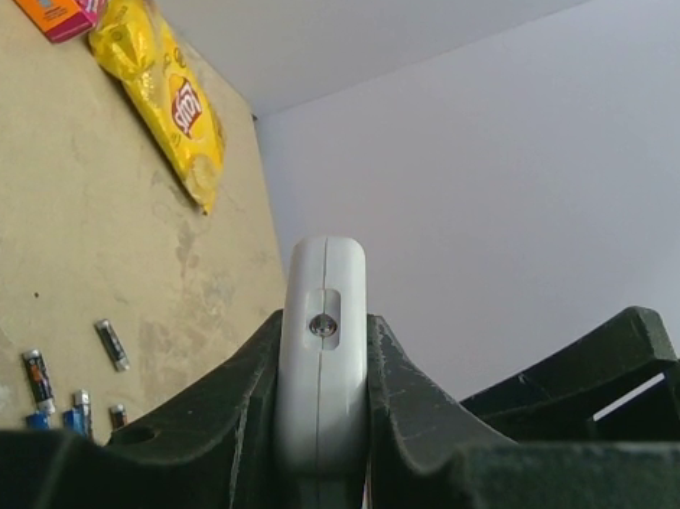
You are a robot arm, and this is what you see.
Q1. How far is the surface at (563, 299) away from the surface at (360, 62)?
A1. ~48.8 centimeters

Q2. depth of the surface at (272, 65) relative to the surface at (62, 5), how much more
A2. ~41.5 centimeters

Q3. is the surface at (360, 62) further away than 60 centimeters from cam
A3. Yes

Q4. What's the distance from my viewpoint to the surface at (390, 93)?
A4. ~94.7 centimeters

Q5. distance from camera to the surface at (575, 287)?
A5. ~79.4 centimeters

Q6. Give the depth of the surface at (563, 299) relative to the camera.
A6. ~79.5 centimeters

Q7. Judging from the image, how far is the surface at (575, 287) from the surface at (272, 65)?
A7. ~56.2 centimeters

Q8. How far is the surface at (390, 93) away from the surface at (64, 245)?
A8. ~65.6 centimeters

